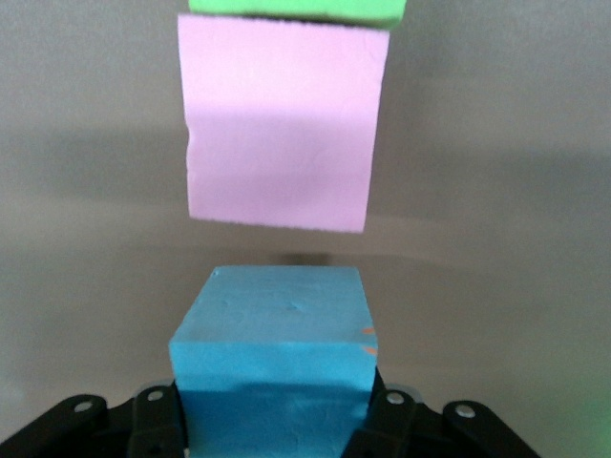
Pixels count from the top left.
Operator: Tell me how far it is between pixel (19,72) and pixel (539,33). (Unit: centimetres) A rough figure will do.
Robot: 22 cm
Operator: Can you tell how far pixel (19,72) is from the camera? (Unit: centimetres) A rough figure will do.
Robot: 16 cm
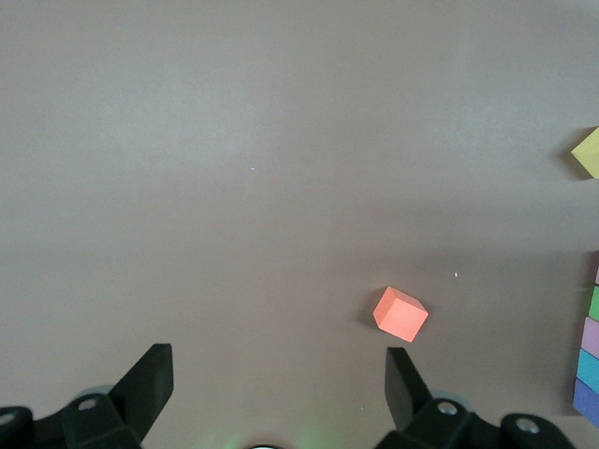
Operator: Tell me how far it is between pixel (547,217) and pixel (334,206). (Unit: centimetres) A rough figure will do.
Robot: 37 cm
Operator: Can you tell how far pixel (334,206) is from the camera? (Unit: centimetres) A rough figure will do.
Robot: 63 cm
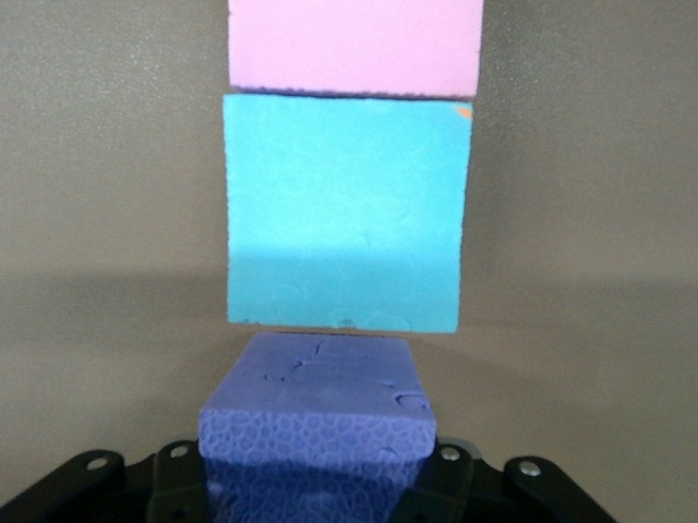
Operator: Tell me how far it is between pixel (135,385) and pixel (244,258). (Unit: centimetres) A rough figure will do.
Robot: 11 cm
Operator: Can you tell how far pixel (135,385) is from the camera? (Unit: centimetres) A rough figure will do.
Robot: 18 cm
